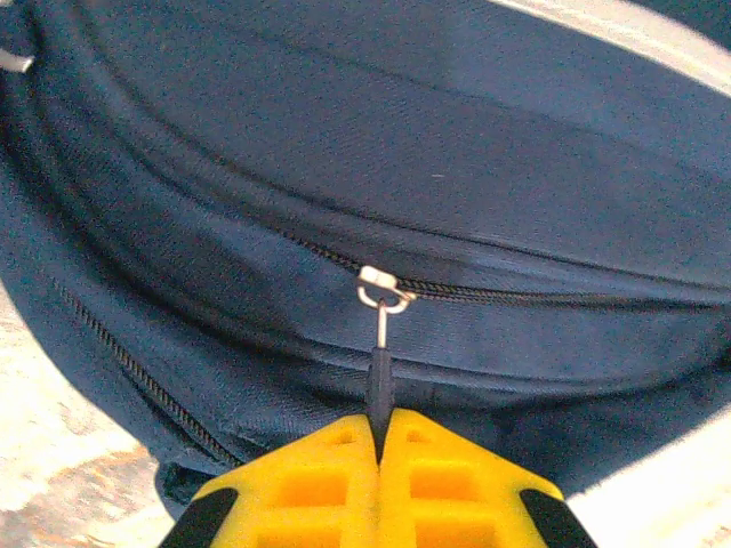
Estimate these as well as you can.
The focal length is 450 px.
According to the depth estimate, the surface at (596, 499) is 22 cm from the camera.
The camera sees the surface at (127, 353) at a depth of 13 cm.
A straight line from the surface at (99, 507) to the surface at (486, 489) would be 15 cm long.
